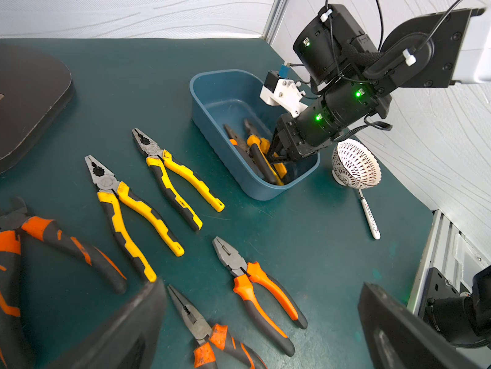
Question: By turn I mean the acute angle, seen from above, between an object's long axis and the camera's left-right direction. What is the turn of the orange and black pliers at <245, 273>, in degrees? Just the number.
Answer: 45

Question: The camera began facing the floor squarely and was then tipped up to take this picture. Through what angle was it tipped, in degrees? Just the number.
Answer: 37

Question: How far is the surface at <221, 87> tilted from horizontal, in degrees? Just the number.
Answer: 82

